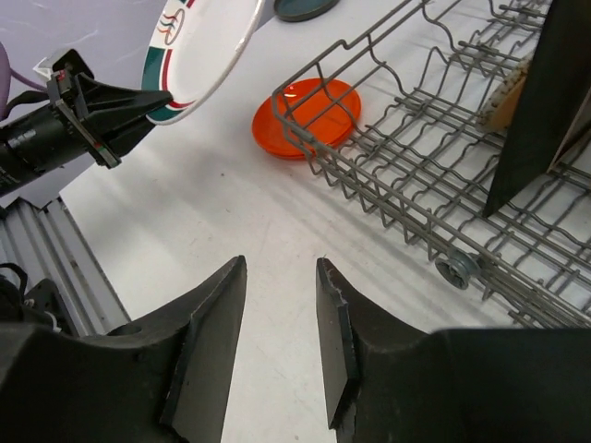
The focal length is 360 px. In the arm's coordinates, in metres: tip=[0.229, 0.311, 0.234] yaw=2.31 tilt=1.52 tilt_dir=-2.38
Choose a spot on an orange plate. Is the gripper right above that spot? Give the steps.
Orange plate: at (331, 129)
Going straight down, the gripper lands at: (363, 384)
Error right in the picture: about -0.007 m
Error up in the picture: about 0.311 m
Picture right, in the arm's axes = (cos(yaw), sin(yaw)) = (cos(2.31), sin(2.31)) = (-0.674, 0.739)
Picture up, in the arm's axes = (-sin(yaw), cos(yaw)) = (-0.739, -0.674)
Move = error right * picture right + error up * picture up = -0.007 * (-0.674, 0.739) + 0.311 * (-0.739, -0.674) = (-0.225, -0.215) m
Target = tip + move = (0.229, 0.311) + (-0.225, -0.215) = (0.004, 0.096) m
Length of the move = sqrt((-0.225)^2 + (-0.215)^2) = 0.311 m
Lined up (within 0.02 m)? 0.311 >= 0.02, so no
